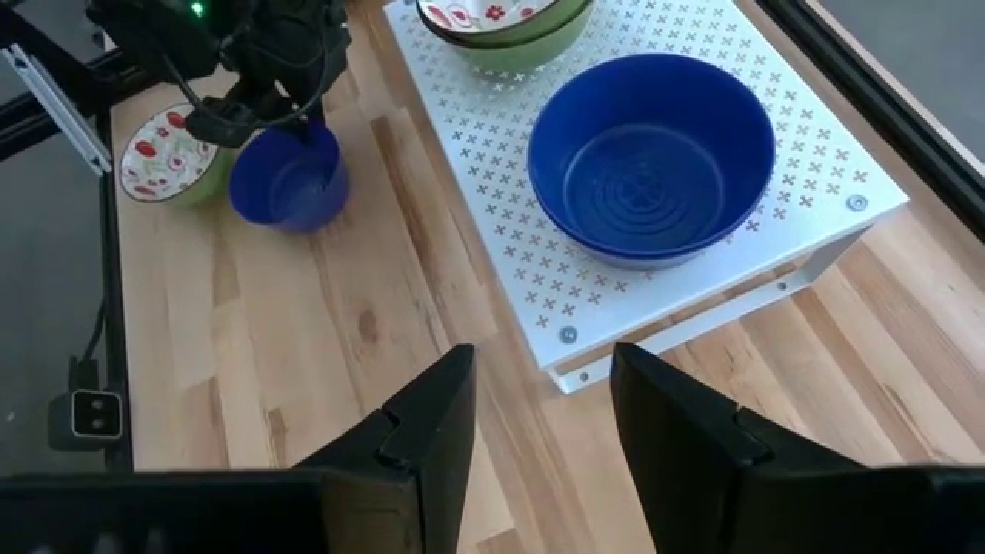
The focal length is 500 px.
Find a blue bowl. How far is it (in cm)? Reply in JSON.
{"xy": [288, 182], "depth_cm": 52.0}
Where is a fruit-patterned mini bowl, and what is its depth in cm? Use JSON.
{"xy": [176, 166], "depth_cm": 56.1}
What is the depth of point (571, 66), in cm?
34.0
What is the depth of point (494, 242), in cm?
30.4
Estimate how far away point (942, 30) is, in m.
1.201
